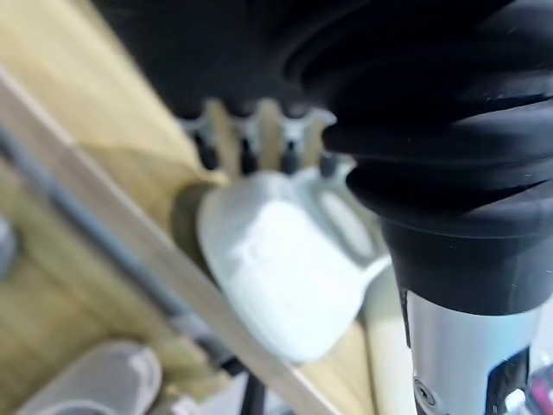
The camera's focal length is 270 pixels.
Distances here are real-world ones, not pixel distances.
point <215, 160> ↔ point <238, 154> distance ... 1.5 centimetres.
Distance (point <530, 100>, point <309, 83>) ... 4.6 centimetres.
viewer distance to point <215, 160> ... 16.4 centimetres.
